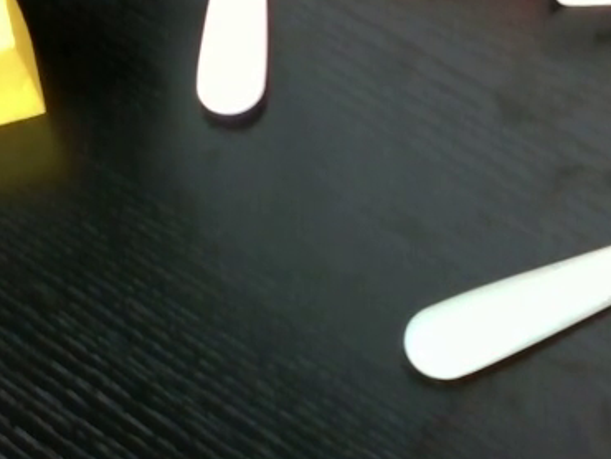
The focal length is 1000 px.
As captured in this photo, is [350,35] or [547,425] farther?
[350,35]

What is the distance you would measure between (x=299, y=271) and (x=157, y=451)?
0.070m

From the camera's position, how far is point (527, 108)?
333 millimetres

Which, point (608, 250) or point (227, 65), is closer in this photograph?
point (608, 250)

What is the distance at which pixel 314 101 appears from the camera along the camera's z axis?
0.337 meters

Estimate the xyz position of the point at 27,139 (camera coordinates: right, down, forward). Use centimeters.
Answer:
(-9.3, -3.0, 33.2)

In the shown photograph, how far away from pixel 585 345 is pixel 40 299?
16.3 cm

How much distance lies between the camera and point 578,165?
0.323 m

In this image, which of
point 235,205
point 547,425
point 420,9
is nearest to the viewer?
point 547,425

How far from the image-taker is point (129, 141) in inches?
13.03

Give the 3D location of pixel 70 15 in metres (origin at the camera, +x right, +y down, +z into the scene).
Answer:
(-0.083, -0.075, 0.356)

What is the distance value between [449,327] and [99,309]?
0.345 feet

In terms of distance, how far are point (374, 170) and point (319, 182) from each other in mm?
18

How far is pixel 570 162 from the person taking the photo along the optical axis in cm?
32.3

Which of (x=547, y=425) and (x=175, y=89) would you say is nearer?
(x=547, y=425)

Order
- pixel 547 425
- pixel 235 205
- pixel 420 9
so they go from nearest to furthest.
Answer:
pixel 547 425 < pixel 235 205 < pixel 420 9

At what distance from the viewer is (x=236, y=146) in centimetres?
32.9

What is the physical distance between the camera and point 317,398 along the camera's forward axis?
0.945 ft

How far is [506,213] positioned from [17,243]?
15.3 centimetres

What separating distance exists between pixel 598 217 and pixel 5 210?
7.31 inches

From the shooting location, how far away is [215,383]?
0.291 meters

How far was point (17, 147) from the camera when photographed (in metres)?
0.331

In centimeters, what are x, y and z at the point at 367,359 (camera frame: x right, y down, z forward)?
(1.8, 3.8, 29.3)
